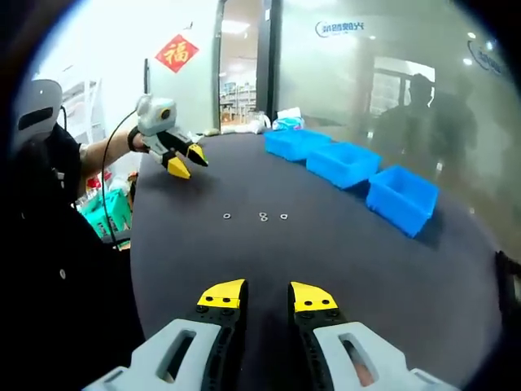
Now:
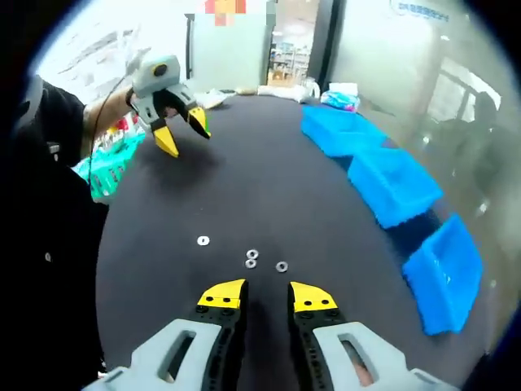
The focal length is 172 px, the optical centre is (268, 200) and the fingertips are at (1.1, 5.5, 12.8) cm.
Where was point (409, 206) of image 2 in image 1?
[357, 166]
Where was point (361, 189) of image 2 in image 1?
[321, 172]
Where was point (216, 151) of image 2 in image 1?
[210, 176]
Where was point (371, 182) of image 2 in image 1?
[327, 164]
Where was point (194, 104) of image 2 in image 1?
[191, 142]
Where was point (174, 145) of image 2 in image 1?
[186, 169]
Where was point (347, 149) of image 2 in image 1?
[304, 150]
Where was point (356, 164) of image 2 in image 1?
[313, 157]
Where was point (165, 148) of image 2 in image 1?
[178, 173]
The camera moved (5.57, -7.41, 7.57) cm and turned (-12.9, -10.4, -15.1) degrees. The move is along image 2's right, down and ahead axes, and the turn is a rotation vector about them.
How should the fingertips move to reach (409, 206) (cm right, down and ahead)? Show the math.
Same point in image 1: (357, 166)
Lens distortion: too large to triangulate
Depth by eye ~ 15.1 cm
Right of the camera ~ 16.5 cm
Down from the camera ~ 0.7 cm
Offset = (right, down, depth) - fingertips = (16.5, 0.7, 15.1) - (1.1, 5.5, 12.8) = (15.4, -4.8, 2.3) cm
Between the fingers? no
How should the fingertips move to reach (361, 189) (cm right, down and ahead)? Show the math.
Same point in image 1: (321, 172)
Lens distortion: significant, but it mostly cancels in the depth
With the camera's turn undone = (321, 172) rotated by (12.9, 10.4, 15.1) degrees = (374, 148)
Disparity in y = 148 - 189 = -41 px
Pixels from centre = 148 - 200 = -52 px
Depth = (focal length * move down - pixels from centre * move ahead) / disparity = (172 * (-7.41) - (-52) * 7.57) / (-41) = (-1274.52 - (-393.64)) / (-41) = -880.88 / (-41) = 21.5 cm
Right of the camera ~ 12.9 cm
Down from the camera ~ -1.5 cm
Offset = (right, down, depth) - fingertips = (12.9, -1.5, 21.5) - (1.1, 5.5, 12.8) = (11.8, -7.0, 8.7) cm
Between the fingers? no
